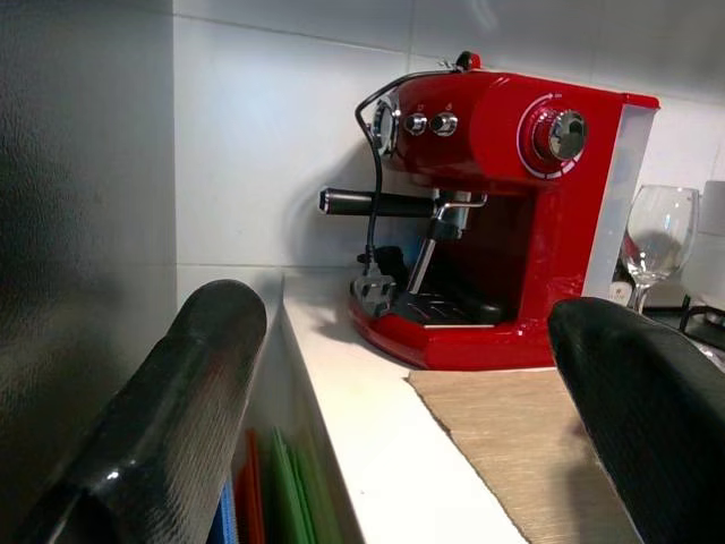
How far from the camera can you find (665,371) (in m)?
0.068

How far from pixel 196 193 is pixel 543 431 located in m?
0.445

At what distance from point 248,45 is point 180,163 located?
15.6 centimetres

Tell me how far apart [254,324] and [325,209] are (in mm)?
373

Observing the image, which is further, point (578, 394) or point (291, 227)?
point (291, 227)

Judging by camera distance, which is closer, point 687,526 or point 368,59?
point 687,526

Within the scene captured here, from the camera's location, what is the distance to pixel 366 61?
567 mm

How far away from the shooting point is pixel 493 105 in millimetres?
383

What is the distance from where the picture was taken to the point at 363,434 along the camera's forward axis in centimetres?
31.7

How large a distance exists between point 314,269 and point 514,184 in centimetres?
29.5

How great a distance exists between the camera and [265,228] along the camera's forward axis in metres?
0.584

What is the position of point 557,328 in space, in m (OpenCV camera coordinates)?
(0.041, 0.012, 0.098)

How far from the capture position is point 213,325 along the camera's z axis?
3.14 inches

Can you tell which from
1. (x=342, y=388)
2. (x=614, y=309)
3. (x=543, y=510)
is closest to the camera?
(x=614, y=309)

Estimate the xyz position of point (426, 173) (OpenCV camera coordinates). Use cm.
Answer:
(5.9, -9.5, 44.3)

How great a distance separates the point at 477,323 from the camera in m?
0.456

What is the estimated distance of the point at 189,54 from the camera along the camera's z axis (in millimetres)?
508
